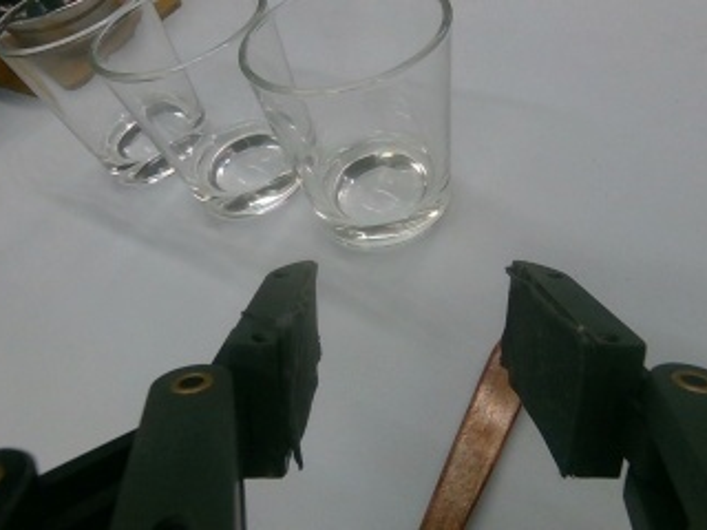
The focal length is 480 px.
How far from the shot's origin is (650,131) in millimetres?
219

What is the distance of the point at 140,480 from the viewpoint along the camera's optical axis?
53 millimetres

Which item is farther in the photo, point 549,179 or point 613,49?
point 613,49

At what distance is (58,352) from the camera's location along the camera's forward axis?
21.5cm

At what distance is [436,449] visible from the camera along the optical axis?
0.516 ft

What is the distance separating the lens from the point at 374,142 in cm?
16.1

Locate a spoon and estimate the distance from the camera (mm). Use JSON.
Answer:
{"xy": [476, 436], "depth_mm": 152}

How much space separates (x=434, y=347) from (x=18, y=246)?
0.23 metres

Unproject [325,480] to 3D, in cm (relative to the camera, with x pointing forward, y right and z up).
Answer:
(15.9, -0.9, -7.2)

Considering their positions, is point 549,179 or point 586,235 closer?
point 586,235

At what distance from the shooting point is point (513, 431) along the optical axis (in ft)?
0.51

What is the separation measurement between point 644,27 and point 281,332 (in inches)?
11.57

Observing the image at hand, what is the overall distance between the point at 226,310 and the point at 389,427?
0.09m

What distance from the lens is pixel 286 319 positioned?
0.08 metres

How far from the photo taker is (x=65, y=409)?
0.646ft

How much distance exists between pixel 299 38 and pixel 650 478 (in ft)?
0.60

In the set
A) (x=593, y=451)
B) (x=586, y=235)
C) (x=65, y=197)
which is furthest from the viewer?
(x=65, y=197)

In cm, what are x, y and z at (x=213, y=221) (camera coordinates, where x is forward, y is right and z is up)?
(24.4, -7.0, 2.2)
